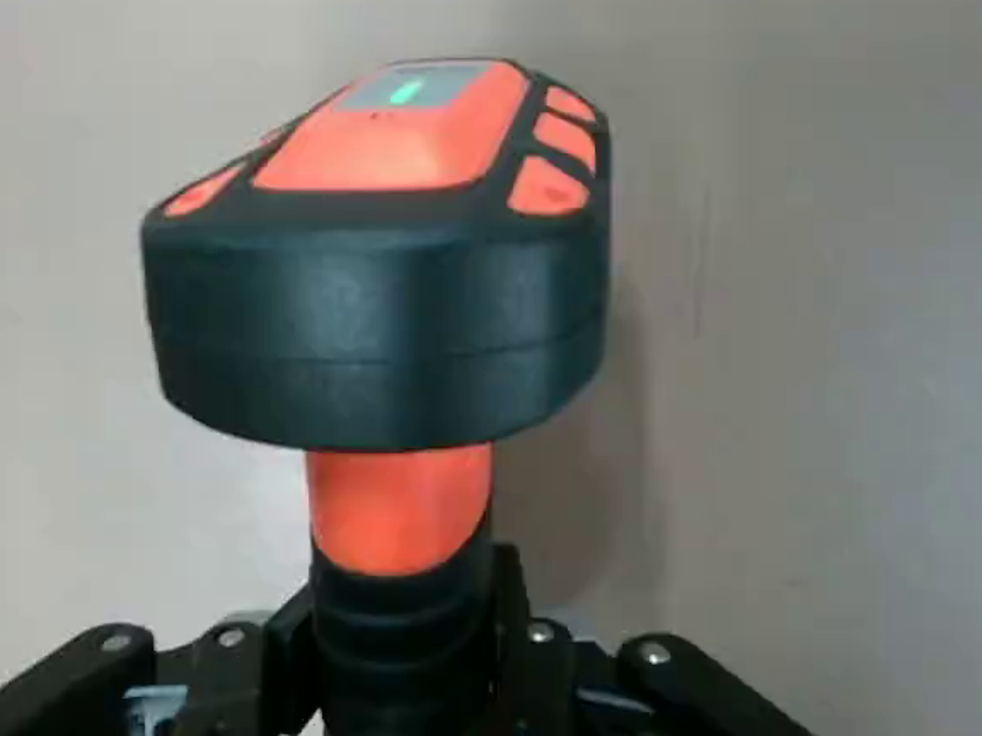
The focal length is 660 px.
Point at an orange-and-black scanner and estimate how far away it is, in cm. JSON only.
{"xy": [377, 290], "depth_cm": 7.4}
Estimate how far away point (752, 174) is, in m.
0.193
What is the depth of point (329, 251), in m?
0.073
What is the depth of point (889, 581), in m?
0.212
